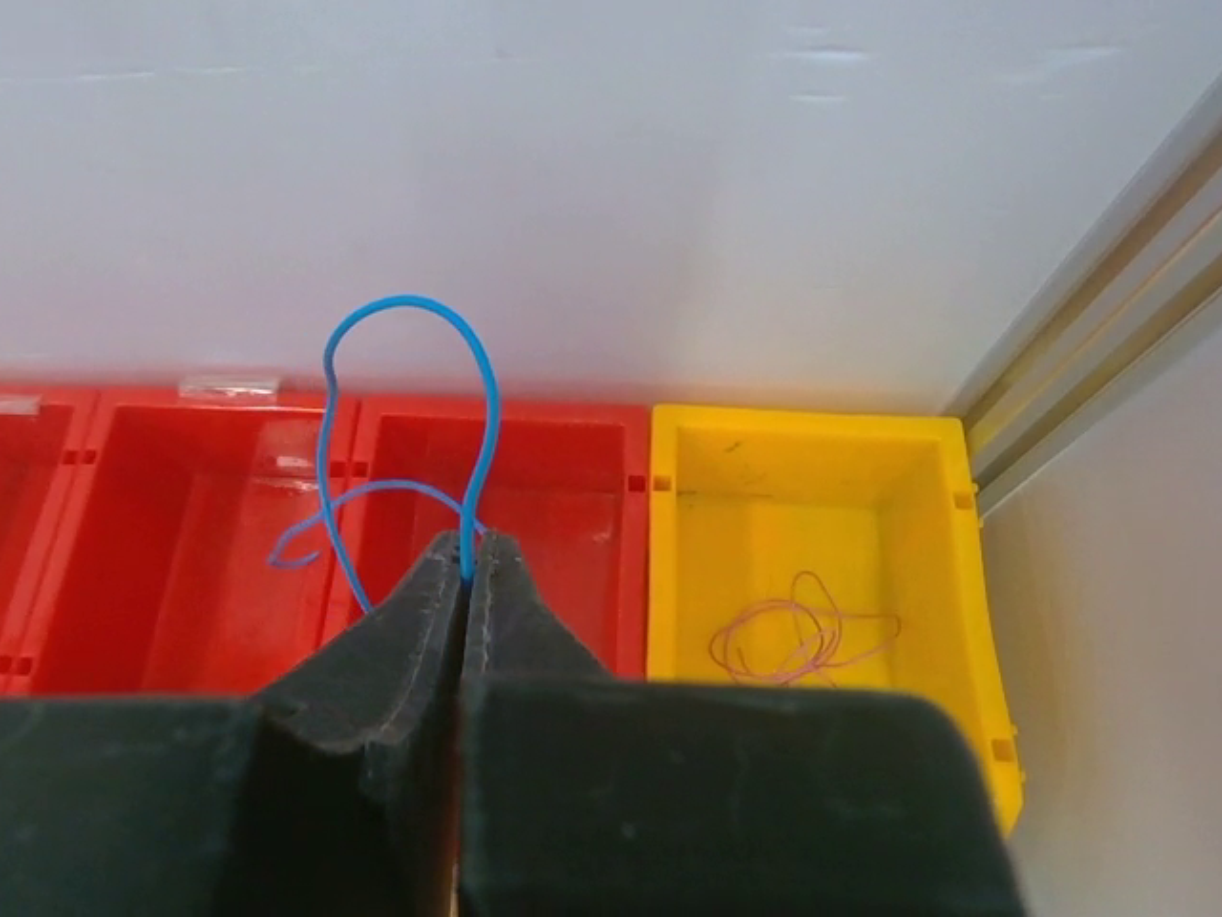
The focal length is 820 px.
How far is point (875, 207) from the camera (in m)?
0.234
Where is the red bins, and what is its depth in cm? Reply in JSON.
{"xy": [86, 405], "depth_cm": 36.3}
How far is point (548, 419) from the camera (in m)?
0.339
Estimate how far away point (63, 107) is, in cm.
22.9
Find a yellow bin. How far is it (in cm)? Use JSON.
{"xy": [804, 423], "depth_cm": 32.8}
